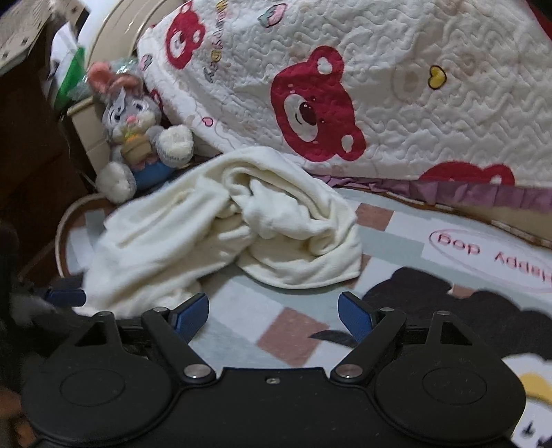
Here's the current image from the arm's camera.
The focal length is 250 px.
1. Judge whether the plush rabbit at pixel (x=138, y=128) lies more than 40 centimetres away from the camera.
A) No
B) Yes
B
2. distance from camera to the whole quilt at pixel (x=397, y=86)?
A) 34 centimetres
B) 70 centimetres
A
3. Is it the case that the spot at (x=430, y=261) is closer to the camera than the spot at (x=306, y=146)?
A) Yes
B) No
A
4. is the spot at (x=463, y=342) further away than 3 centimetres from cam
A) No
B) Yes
B
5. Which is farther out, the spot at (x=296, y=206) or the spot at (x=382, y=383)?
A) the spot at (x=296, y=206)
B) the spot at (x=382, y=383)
A
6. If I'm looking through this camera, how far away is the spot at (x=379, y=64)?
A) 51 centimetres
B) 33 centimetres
B
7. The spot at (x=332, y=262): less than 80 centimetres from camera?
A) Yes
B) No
A
